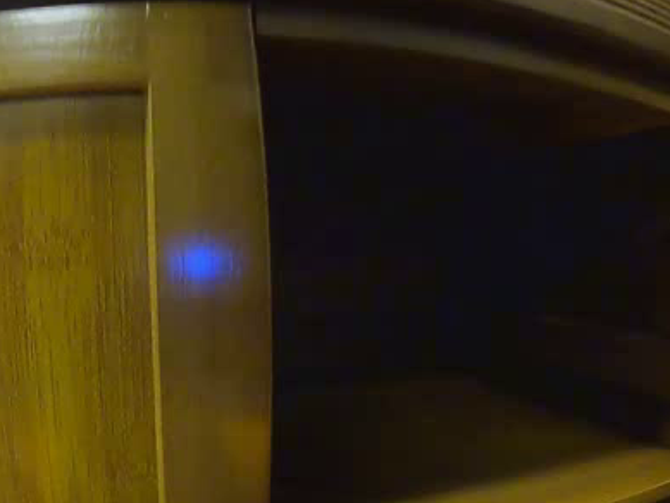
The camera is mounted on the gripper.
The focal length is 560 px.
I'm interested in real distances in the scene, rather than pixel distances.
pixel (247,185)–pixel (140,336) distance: 6 cm
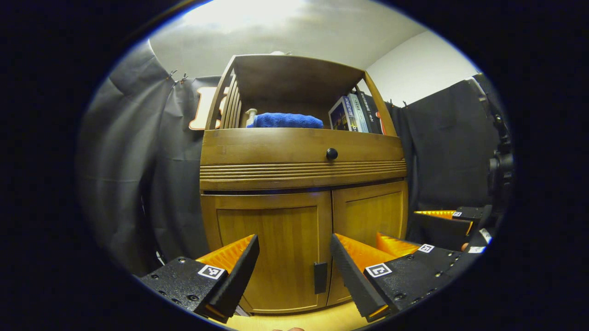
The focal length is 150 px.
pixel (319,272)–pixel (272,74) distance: 79 cm
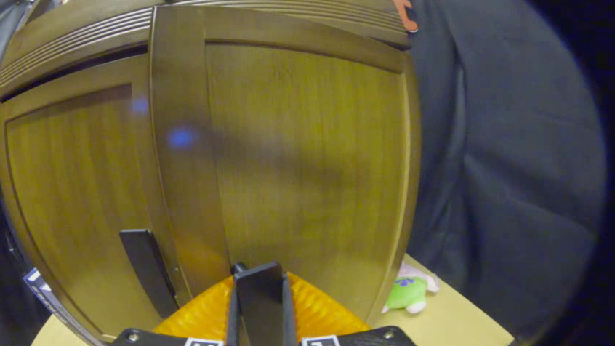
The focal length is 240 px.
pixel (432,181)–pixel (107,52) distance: 100 cm
